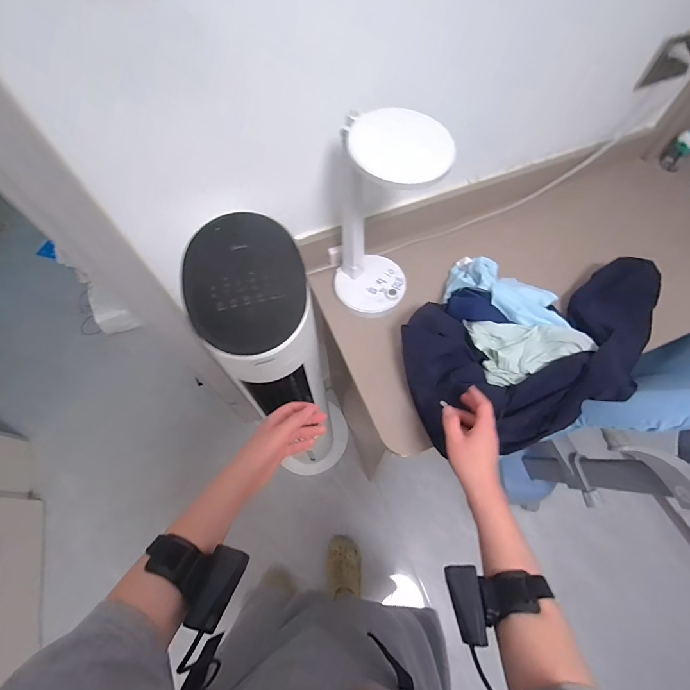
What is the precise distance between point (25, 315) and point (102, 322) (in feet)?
1.014

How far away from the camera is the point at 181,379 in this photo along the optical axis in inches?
51.52

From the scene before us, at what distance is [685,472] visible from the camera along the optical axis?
673 millimetres

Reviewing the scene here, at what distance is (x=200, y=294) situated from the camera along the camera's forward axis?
1.736 ft

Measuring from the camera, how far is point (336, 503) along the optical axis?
4.407ft

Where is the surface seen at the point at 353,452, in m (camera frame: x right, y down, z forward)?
(0.030, 0.416, 1.382)

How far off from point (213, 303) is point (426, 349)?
350 millimetres

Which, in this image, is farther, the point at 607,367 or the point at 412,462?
the point at 412,462

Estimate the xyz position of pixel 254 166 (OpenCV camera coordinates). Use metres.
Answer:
(-0.194, -0.381, 0.761)

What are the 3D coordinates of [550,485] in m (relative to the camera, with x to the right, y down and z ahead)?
(0.729, 0.500, 1.267)

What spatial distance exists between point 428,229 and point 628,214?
24.48 inches

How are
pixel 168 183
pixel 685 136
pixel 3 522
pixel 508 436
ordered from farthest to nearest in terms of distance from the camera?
pixel 3 522, pixel 685 136, pixel 168 183, pixel 508 436

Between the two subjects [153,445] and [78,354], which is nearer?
[153,445]

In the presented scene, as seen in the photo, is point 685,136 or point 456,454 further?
point 685,136

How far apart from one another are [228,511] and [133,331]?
4.731ft

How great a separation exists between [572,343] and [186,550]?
2.042 feet

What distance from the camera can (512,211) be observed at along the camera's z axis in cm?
89.6

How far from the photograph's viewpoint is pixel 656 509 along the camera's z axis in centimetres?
128.2

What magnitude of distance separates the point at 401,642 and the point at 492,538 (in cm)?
34.3

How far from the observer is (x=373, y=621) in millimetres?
644

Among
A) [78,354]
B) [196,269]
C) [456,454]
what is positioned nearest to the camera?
[456,454]

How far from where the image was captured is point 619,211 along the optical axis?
1.013 m

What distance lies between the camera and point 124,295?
1.526 m
